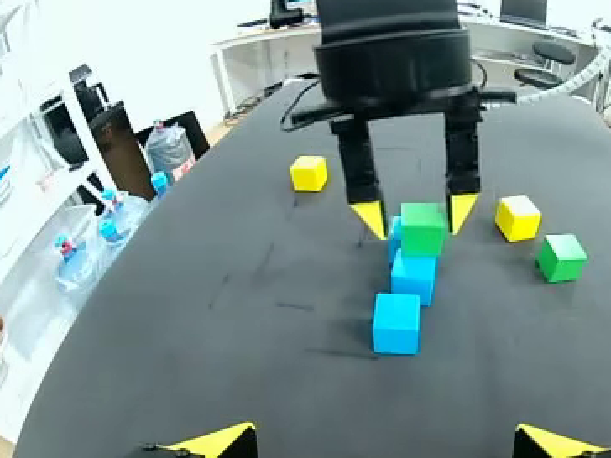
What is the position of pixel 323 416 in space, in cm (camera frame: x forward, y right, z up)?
(20.3, 0.8, -11.9)

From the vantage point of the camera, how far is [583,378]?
171mm

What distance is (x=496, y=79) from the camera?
7.398ft

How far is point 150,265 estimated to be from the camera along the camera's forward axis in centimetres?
36.8

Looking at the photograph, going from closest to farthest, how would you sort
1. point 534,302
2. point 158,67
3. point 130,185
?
point 534,302, point 130,185, point 158,67

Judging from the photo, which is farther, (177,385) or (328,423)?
(177,385)

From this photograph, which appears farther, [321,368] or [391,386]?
[321,368]

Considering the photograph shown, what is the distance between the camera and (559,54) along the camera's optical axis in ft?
5.338

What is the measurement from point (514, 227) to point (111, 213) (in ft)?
4.688

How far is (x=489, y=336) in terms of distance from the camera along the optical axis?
0.218 m

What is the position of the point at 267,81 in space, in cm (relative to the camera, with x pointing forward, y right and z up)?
(337.4, -43.8, 150.3)

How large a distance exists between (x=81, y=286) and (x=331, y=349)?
1.174m

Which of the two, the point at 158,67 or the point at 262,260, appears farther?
the point at 158,67

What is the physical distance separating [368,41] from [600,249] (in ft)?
0.993

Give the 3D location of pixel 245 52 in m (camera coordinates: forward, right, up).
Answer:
(3.014, -0.627, 1.663)

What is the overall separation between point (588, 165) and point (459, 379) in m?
0.388

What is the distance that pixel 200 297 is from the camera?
31.1 cm

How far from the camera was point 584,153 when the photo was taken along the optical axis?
1.293ft

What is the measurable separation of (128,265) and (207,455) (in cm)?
35.8

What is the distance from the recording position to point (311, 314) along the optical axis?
26.9 cm

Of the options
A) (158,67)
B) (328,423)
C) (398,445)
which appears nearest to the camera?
(398,445)

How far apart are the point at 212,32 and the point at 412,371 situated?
3146mm

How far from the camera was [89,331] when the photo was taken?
31.4 centimetres
